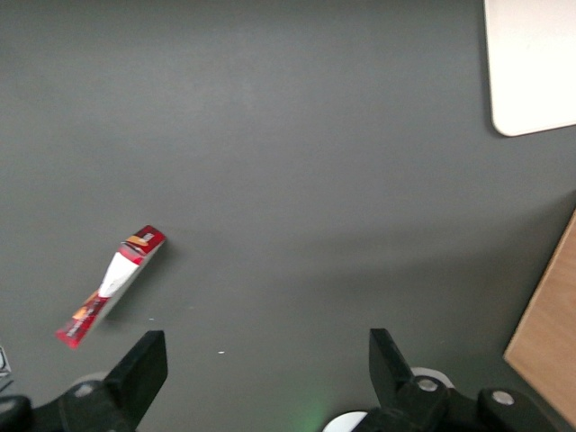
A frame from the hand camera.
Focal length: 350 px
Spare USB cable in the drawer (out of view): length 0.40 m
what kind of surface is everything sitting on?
It's a plain, smooth grey surface.
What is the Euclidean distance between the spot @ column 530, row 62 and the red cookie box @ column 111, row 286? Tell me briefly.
Close to 761 mm.
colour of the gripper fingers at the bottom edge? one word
Black
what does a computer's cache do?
It keeps frequently used data close at hand so it can be fetched faster.
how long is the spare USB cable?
The spare USB cable is 0.40 m long.
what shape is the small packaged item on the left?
It's a long, narrow box shape.
